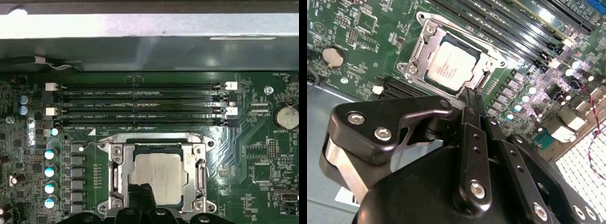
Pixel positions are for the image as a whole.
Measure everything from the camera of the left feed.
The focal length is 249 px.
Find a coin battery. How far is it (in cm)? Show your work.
Location: (285, 117)
Edge pixels: (287, 105), (287, 129)
Size in pixels = 129 - 105 = 24 px
True size ≈ 2.1 cm
Distance from the camera = focal length · true size / size in pixels = 249 · 2.1 / 24 = 21.8 cm
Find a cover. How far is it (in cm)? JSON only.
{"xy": [115, 164], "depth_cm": 21.3}
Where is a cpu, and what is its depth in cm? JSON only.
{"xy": [161, 170], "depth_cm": 20.7}
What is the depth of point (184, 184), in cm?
20.9
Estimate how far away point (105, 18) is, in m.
0.070
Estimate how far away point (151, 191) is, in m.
0.141
